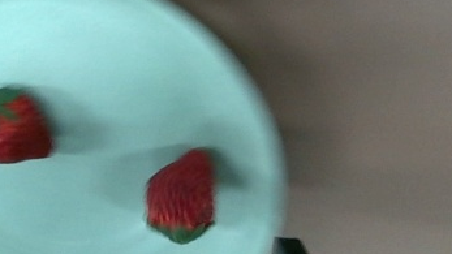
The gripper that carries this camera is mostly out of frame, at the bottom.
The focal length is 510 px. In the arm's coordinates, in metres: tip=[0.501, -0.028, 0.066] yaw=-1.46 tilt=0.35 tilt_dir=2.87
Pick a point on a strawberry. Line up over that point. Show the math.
Strawberry: pixel (180, 189)
Going straight down, the gripper lands at: (158, 144)
Offset right in the image ≈ 0.011 m
Offset up in the image ≈ -0.006 m
Image right, in the arm's axes = (cos(yaw), sin(yaw)) = (cos(-1.46), sin(-1.46)) = (0.111, -0.994)
Image up, in the arm's axes = (-sin(yaw), cos(yaw)) = (0.994, 0.111)
Move = offset right × image right + offset up × image up = 0.011 × (0.111, -0.994) + (-0.006) × (0.994, 0.111) = (-0.005, -0.012) m
Target = tip + move = (0.501, -0.028) + (-0.005, -0.012) = (0.496, -0.040) m
Length of the move = √((-0.005)² + (-0.012)²) = 0.013 m
Lined up before the move (within 0.02 m)? 0.013 < 0.02, so yes
